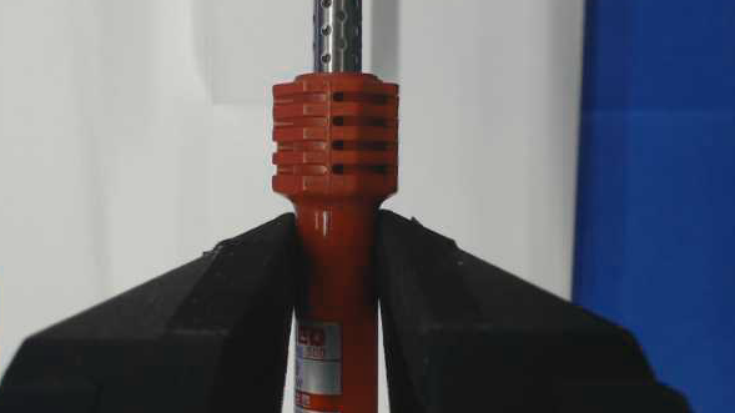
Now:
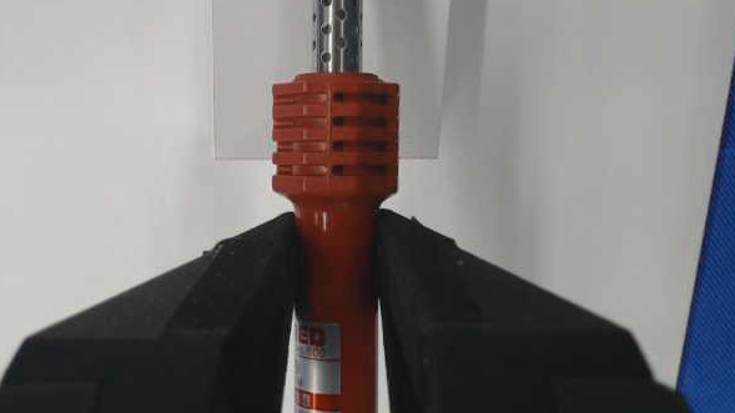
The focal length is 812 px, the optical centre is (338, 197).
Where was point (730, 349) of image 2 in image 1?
[619, 276]
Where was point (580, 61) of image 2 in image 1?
[486, 50]
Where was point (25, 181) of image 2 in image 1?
[80, 143]
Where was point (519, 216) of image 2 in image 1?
[449, 168]
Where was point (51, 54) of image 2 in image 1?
[103, 47]
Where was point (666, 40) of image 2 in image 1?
[547, 34]
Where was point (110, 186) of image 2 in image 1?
[143, 146]
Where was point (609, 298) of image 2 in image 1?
[521, 234]
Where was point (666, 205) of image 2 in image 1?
[558, 159]
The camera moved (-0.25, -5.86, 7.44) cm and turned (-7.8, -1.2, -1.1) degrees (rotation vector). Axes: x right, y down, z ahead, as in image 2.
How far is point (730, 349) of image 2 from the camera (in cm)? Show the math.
In image 1: (619, 276)
Lens distortion: small
Corrected for the turn = (619, 276) rotated by (7.8, 1.2, 1.1) degrees = (636, 171)
Disparity in y = 171 - 349 = -178 px
Pixels from centre = 171 - 197 = -26 px
Depth = (focal length * move down - pixels from centre * move ahead) / disparity = (812 * (-5.86) - (-26) * 7.44) / (-178) = (-4758.32 - (-193.44)) / (-178) = -4564.88 / (-178) = 25.6 cm
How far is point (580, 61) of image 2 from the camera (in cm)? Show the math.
In image 1: (486, 50)
Lens distortion: small
Corrected for the turn = (486, 50) rotated by (7.8, 1.2, 1.1) degrees = (513, -65)
Disparity in y = -65 - 61 = -126 px
Pixels from centre = -65 - 197 = -262 px
Depth = (focal length * move down - pixels from centre * move ahead) / disparity = (812 * (-5.86) - (-262) * 7.44) / (-126) = (-4758.32 - (-1949.28)) / (-126) = -2809.04 / (-126) = 22.3 cm
